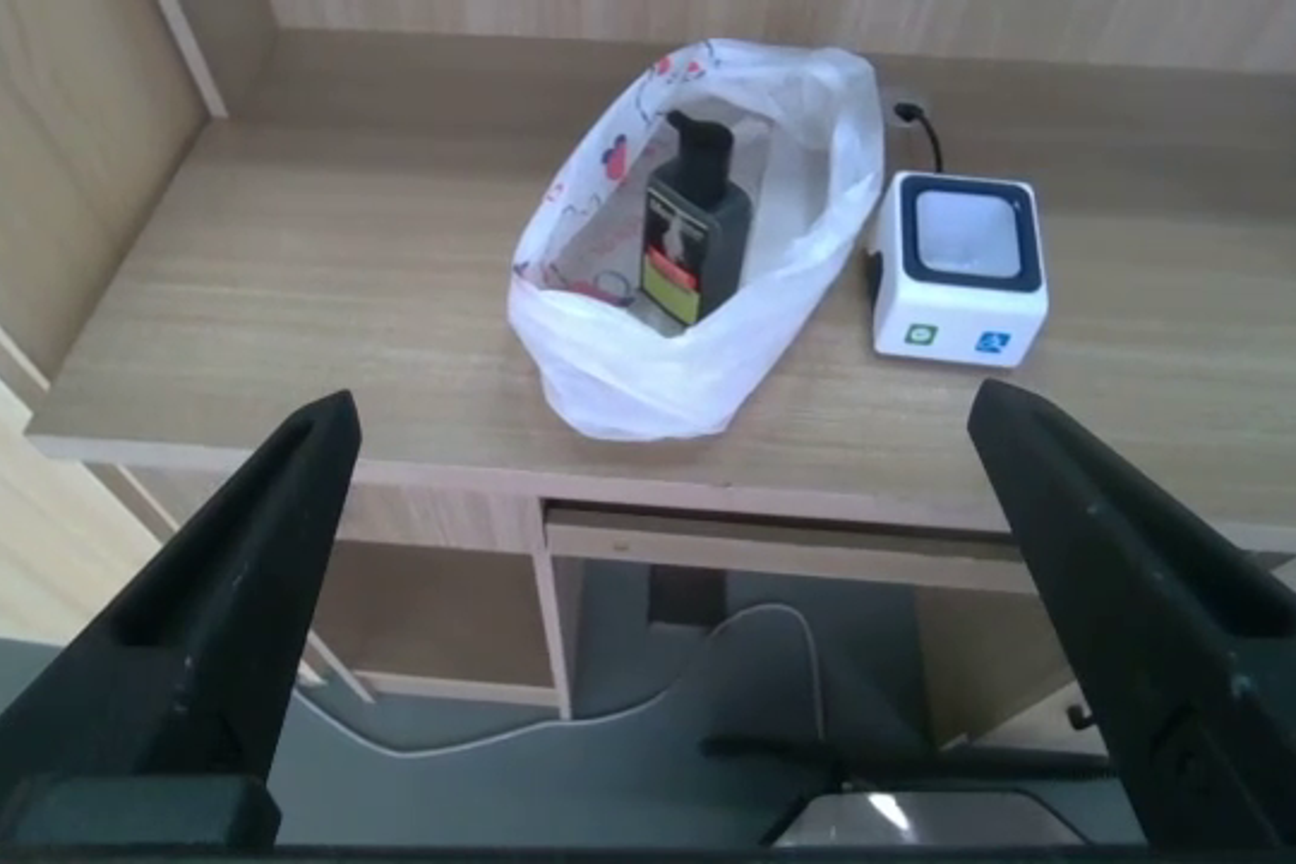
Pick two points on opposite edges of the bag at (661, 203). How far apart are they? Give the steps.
Actual span ≈ 17.1 cm
Edges: (579, 146), (813, 310)
Apparent span = √((813 - 579)² + (310 - 146)²) = 286 px
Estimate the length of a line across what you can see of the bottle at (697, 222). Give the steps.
Actual span ≈ 6.5 cm
Edges: (643, 215), (748, 230)
Apparent span = √((748 - 643)² + (230 - 215)²) = 106 px
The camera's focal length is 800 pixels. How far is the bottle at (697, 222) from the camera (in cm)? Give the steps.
Distance from the camera = focal length · actual span / apparent span = 800 · 6.5 / 106 = 49.1 cm
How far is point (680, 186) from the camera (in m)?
0.455
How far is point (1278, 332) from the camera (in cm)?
53.2
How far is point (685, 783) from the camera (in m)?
1.022
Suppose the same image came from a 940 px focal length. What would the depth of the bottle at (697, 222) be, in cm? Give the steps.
Distance from the camera = focal length · actual span / apparent span = 940 · 6.5 / 106 = 57.6 cm
